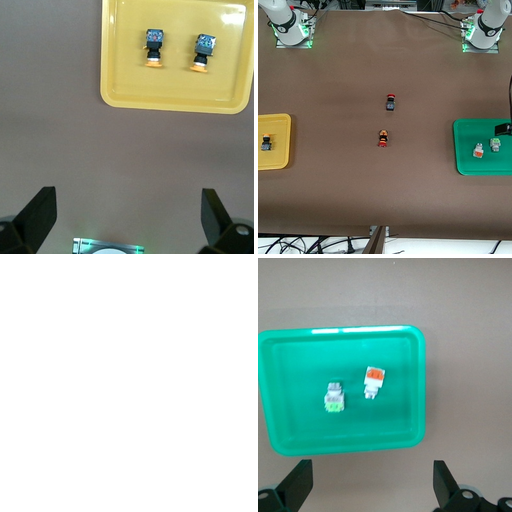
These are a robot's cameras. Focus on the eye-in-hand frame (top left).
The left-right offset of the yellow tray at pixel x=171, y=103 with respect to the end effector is three inches right.
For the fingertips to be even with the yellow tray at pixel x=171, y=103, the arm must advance sixteen inches.
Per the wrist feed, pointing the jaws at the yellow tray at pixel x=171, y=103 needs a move up.
